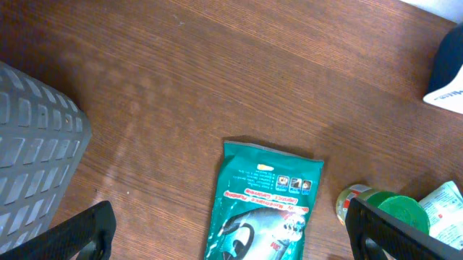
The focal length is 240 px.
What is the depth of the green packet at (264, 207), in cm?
32.0
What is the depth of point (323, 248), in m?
0.331
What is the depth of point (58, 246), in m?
0.065
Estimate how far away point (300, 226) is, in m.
0.309
